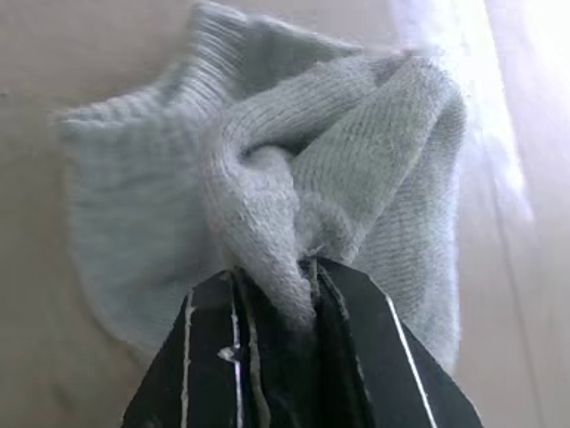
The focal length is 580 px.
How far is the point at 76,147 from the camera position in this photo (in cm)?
11.6

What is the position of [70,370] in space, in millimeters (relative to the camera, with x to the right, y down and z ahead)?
(-45, 33, 119)

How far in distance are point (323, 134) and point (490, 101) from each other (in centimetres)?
15.0

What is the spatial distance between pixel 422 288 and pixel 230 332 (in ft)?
0.171

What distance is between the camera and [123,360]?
125 mm

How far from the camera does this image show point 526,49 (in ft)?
0.843

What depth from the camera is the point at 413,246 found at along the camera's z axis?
11.1cm

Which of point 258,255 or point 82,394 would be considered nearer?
point 258,255

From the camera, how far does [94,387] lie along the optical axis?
12.2 centimetres

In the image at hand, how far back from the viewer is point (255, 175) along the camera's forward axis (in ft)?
0.307

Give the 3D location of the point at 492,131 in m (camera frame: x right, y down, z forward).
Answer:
(0.079, -0.031, 0.232)

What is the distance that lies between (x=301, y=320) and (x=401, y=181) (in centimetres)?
4.0

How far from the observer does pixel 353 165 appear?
4.00 inches

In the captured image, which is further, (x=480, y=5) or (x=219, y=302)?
(x=480, y=5)

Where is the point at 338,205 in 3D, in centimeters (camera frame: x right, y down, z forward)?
(0.9, -0.1, 9.9)

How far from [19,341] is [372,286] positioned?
7.6cm

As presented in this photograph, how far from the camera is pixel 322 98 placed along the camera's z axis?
11.0 cm

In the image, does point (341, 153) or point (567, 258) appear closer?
point (341, 153)

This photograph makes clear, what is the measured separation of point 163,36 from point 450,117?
7.6 cm

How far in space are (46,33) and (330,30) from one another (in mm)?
91

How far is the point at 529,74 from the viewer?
0.255m

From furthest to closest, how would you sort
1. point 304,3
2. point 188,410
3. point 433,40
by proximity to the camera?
1. point 433,40
2. point 304,3
3. point 188,410

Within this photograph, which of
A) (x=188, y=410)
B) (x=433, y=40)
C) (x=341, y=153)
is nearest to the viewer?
(x=188, y=410)
